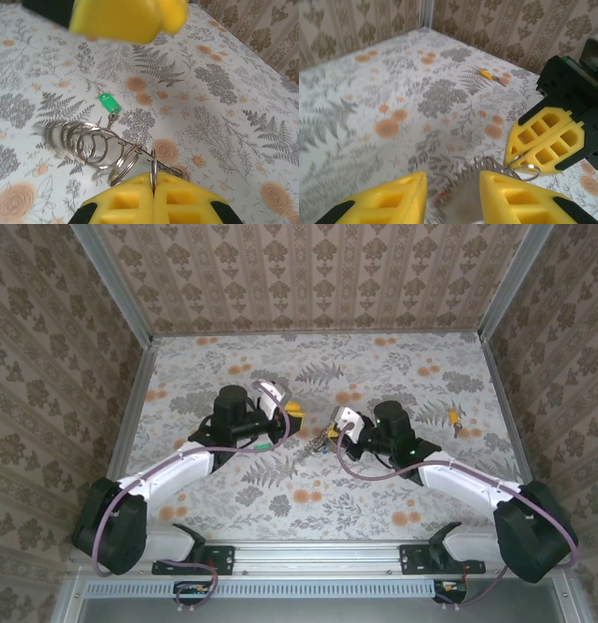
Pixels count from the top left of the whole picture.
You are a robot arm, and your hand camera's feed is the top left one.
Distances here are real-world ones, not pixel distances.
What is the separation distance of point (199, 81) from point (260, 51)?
288 mm

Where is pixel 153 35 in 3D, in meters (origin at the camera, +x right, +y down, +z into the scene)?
(0.001, -0.038, 0.089)

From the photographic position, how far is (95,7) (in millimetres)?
73

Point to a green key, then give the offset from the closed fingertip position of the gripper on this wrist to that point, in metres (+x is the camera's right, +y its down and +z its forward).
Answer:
(108, 103), offset (-0.071, -0.050, 0.214)

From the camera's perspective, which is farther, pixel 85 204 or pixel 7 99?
pixel 7 99

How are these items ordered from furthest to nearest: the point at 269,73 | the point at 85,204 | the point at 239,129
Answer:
the point at 269,73 > the point at 239,129 > the point at 85,204

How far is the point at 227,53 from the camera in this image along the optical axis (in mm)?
491

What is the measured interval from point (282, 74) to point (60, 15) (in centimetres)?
58.4

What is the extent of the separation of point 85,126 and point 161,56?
249 millimetres

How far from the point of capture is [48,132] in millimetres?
263

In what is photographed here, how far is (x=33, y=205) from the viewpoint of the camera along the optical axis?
0.206 m

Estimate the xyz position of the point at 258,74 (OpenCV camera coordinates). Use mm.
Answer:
(270, -93, 453)

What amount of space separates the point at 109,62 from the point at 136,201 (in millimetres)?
353

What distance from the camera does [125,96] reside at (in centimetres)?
33.4

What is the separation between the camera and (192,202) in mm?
68

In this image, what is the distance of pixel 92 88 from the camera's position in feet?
1.085

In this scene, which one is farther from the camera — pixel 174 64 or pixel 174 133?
pixel 174 64

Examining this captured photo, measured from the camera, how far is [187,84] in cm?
38.2
